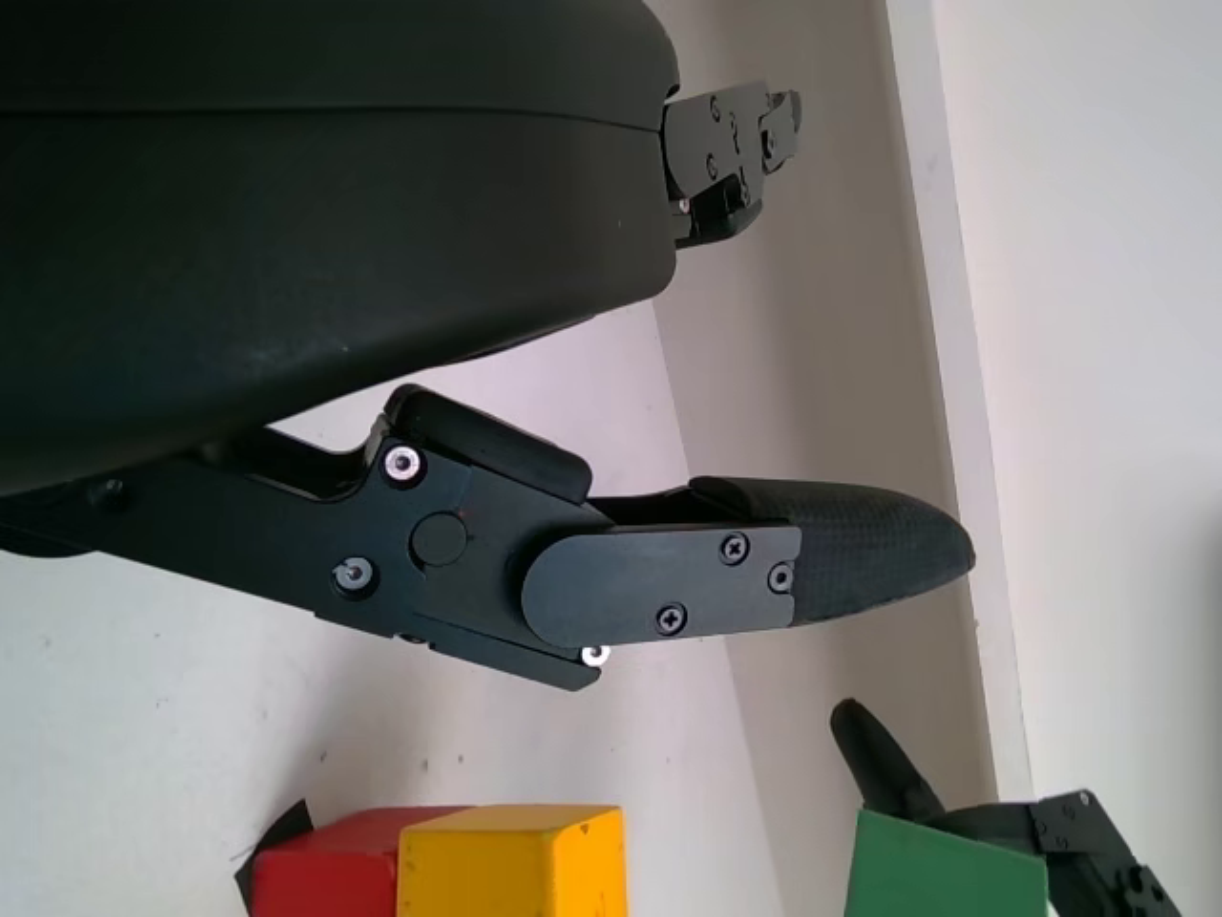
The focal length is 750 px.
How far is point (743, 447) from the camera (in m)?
0.51
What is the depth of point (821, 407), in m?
0.48
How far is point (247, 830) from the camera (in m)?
0.19
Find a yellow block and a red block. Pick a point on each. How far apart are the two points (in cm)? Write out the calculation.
Yellow block: pixel (493, 860), depth ≈ 16.7 cm
Red block: pixel (337, 870), depth ≈ 17.8 cm
Difference in the image plane ≈ 4.0 cm
Depth difference = 17.8 - 16.7 = 1.1 cm
Total distance = sqrt(difference in the image plane^2 + depth difference^2) = sqrt(4.0^2 + 1.1^2) = 4.1 cm
